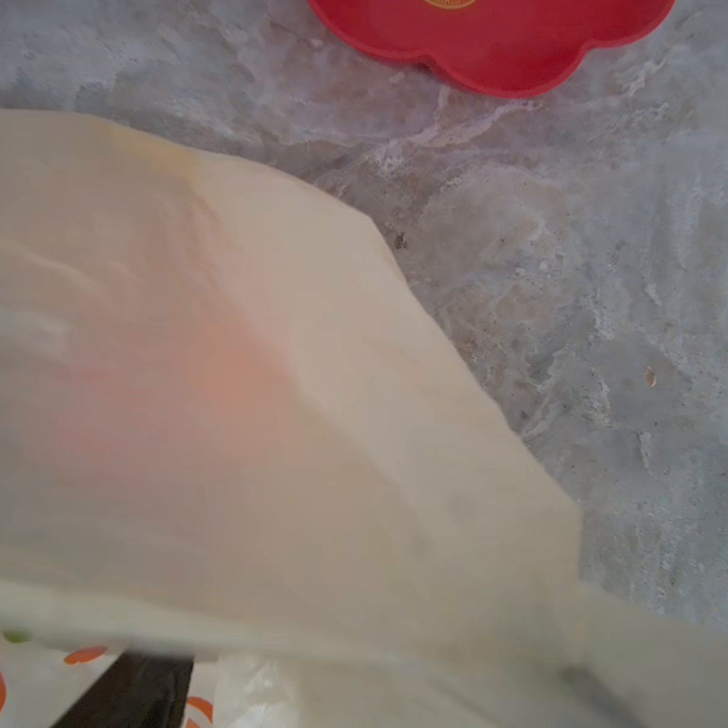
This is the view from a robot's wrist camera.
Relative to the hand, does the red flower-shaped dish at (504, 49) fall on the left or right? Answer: Right.
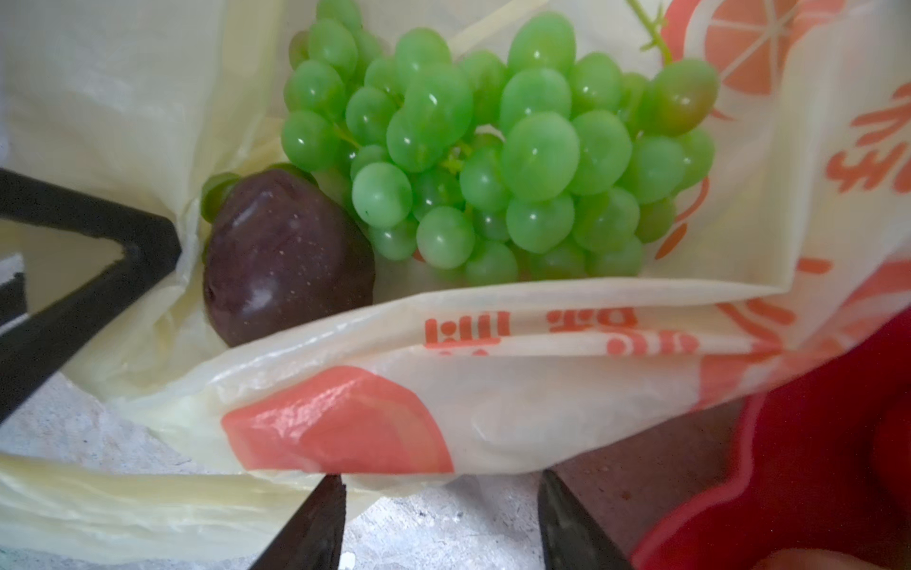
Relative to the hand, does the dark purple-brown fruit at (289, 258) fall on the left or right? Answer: Left.
